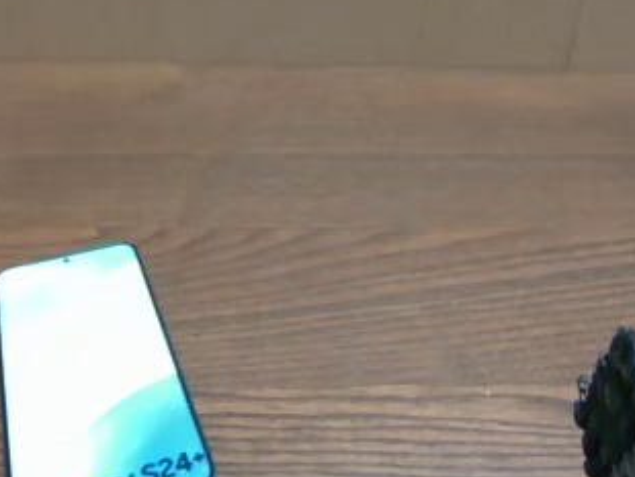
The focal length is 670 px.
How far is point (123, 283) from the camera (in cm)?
34.2
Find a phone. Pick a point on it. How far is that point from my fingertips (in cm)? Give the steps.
Where the fingertips would meet: at (279, 381), depth ≈ 9.5 cm
Phone: at (109, 455), depth ≈ 25.8 cm
Ahead = object depth - fingertip depth = 25.8 - 9.5 = 16.3 cm
Right of the fingertips ≈ -6.8 cm
Down from the fingertips ≈ 8.7 cm
Total distance = √(ahead² + right² + down²) = √(16.3² + (-6.8)² + 8.7²) = 19.7 cm
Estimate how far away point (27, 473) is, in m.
0.250
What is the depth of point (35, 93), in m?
0.551
